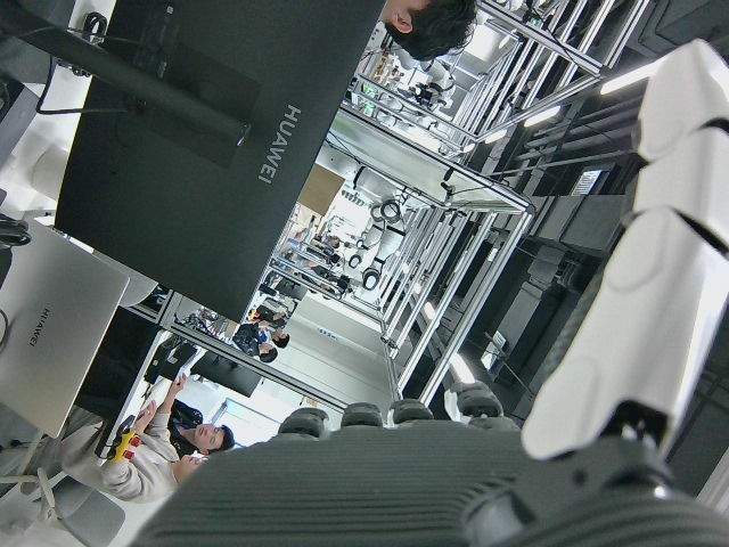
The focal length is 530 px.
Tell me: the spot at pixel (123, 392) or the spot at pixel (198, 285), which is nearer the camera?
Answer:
The spot at pixel (198, 285)
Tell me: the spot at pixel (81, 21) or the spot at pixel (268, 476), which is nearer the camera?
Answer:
The spot at pixel (268, 476)
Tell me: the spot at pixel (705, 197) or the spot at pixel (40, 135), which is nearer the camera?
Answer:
The spot at pixel (705, 197)
